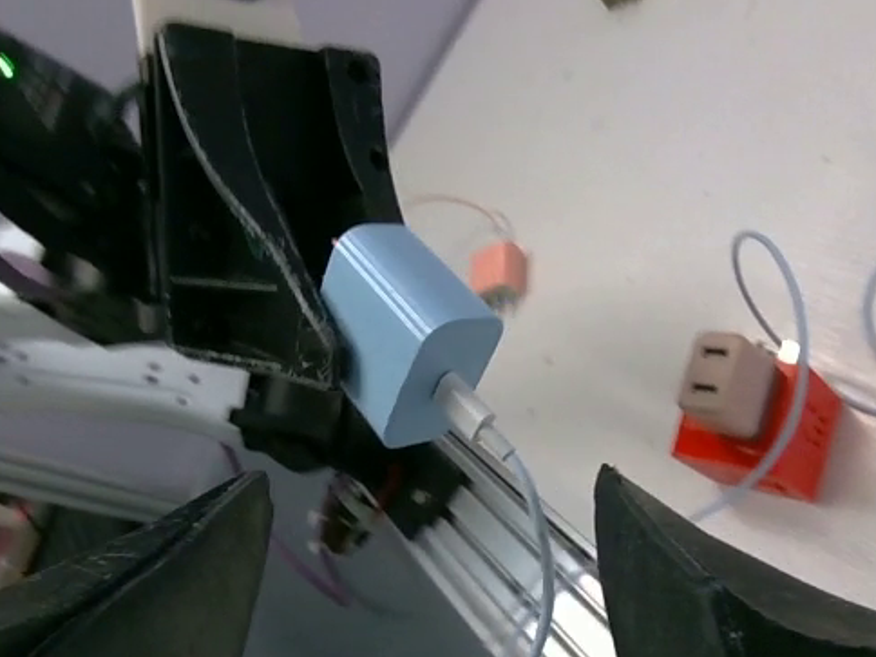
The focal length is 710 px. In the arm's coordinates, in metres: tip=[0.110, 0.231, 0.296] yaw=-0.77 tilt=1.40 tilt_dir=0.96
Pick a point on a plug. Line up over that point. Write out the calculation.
Plug: at (732, 373)
Going straight down, the gripper lands at: (870, 637)
Error right in the image ≈ -0.003 m
Error up in the image ≈ 0.103 m
Image right, in the arm's axes = (cos(yaw), sin(yaw)) = (cos(-0.77), sin(-0.77)) = (0.718, -0.696)
Image up, in the arm's axes = (-sin(yaw), cos(yaw)) = (0.696, 0.718)
Move = error right × image right + error up × image up = -0.003 × (0.718, -0.696) + 0.103 × (0.696, 0.718) = (0.070, 0.076) m
New position = tip + move = (0.110, 0.231) + (0.070, 0.076) = (0.180, 0.307) m
Length of the move = √(0.070² + 0.076²) = 0.103 m
Lined up to begin with (within 0.02 m)? 0.103 ≥ 0.02, so no
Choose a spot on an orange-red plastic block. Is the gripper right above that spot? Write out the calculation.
Orange-red plastic block: at (723, 458)
Going straight down, the gripper lands at: (870, 637)
Error right in the image ≈ -0.033 m
Error up in the image ≈ 0.084 m
Image right, in the arm's axes = (cos(yaw), sin(yaw)) = (cos(-0.77), sin(-0.77)) = (0.718, -0.696)
Image up, in the arm's axes = (-sin(yaw), cos(yaw)) = (0.696, 0.718)
Move = error right × image right + error up × image up = -0.033 × (0.718, -0.696) + 0.084 × (0.696, 0.718) = (0.035, 0.083) m
New position = tip + move = (0.110, 0.231) + (0.035, 0.083) = (0.145, 0.314) m
Length of the move = √(0.035² + 0.083²) = 0.090 m
Lined up (within 0.02 m)? 0.090 ≥ 0.02, so no
